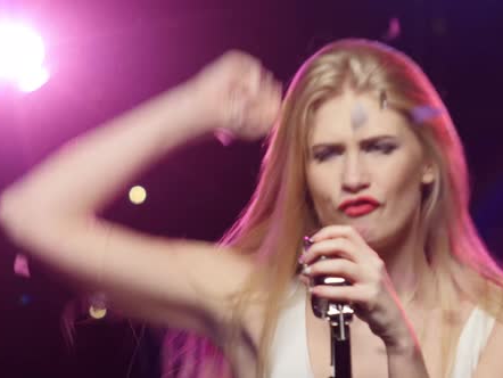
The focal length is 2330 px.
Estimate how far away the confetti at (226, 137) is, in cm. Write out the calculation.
Endpoints: (218, 129), (231, 143)
True span ≈ 2.3 cm
Span in pixels = √((231 - 218)² + (143 - 129)²) = 19 px
Depth = focal length × true span / span in pixels = 2330 × 2.3 / 19 = 282.1 cm
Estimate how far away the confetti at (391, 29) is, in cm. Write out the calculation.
Endpoints: (396, 17), (389, 41)
True span ≈ 3.8 cm
Span in pixels = √((396 - 389)² + (41 - 17)²) = 25 px
Depth = focal length × true span / span in pixels = 2330 × 3.8 / 25 = 354.2 cm
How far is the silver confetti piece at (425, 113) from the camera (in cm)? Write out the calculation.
Endpoints: (410, 117), (439, 109)
True span ≈ 4.0 cm
Span in pixels = √((439 - 410)² + (117 - 109)²) = 30 px
Depth = focal length × true span / span in pixels = 2330 × 4.0 / 30 = 310.7 cm
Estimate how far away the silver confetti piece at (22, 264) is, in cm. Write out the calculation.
Endpoints: (18, 253), (23, 277)
True span ≈ 3.8 cm
Span in pixels = √((23 - 18)² + (277 - 253)²) = 25 px
Depth = focal length × true span / span in pixels = 2330 × 3.8 / 25 = 354.2 cm
